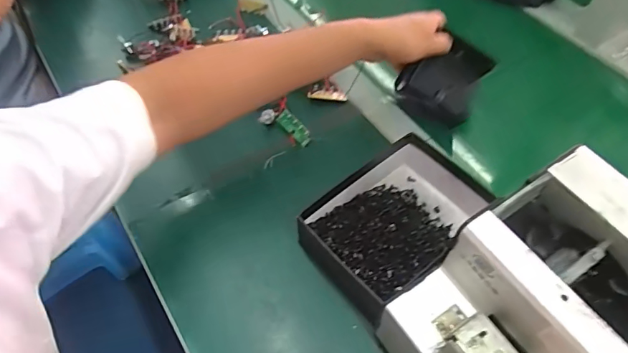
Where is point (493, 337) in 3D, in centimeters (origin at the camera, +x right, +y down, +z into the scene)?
(11.8, 10.6, 29.7)

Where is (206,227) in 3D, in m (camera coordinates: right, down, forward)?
(-0.112, 0.054, 0.474)

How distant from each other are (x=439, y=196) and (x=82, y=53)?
1.714 ft

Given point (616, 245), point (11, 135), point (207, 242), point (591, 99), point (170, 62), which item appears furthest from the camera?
point (591, 99)

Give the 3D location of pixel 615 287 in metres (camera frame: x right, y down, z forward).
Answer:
(0.220, 0.081, 0.330)

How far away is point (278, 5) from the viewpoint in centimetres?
69.1

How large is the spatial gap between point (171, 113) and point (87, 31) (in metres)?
0.39

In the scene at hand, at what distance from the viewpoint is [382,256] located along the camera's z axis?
0.43 metres

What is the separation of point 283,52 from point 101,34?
1.246ft

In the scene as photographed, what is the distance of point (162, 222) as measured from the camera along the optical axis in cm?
46.8

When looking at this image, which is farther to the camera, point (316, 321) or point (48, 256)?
point (316, 321)

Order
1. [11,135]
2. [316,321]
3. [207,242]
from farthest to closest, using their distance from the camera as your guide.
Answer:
[207,242] → [316,321] → [11,135]

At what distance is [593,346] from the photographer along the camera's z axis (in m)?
0.26

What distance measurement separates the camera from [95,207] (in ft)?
1.10

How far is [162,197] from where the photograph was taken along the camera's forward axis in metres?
0.48

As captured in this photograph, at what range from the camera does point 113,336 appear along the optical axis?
121.5 centimetres

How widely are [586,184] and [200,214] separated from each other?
0.35 m

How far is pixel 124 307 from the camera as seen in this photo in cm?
122.0

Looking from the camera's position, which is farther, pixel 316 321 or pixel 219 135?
pixel 219 135

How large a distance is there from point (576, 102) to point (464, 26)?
24.8 centimetres

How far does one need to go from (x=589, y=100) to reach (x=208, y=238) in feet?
1.84

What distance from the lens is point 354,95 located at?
0.57m
